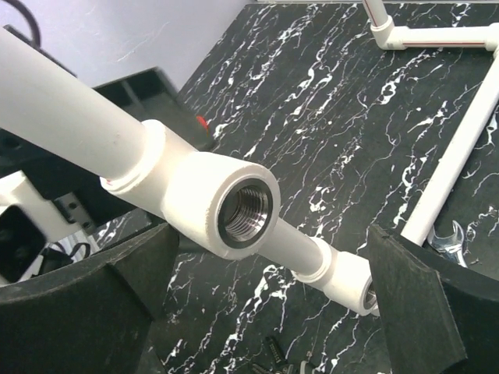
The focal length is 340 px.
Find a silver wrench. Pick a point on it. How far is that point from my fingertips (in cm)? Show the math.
Where the fingertips would meet: at (270, 230), depth ≈ 14.9 cm
Silver wrench: at (449, 245), depth ≈ 36.5 cm
Ahead = object depth − fingertip depth = 36.5 − 14.9 = 21.6 cm
Right of the fingertips ≈ 18.3 cm
Down from the fingertips ≈ 4.2 cm
Distance = √(ahead² + right² + down²) = √(21.6² + 18.3² + 4.2²) = 28.6 cm
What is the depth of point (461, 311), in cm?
7.0
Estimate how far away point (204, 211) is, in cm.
12.2
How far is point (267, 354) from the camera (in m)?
0.417
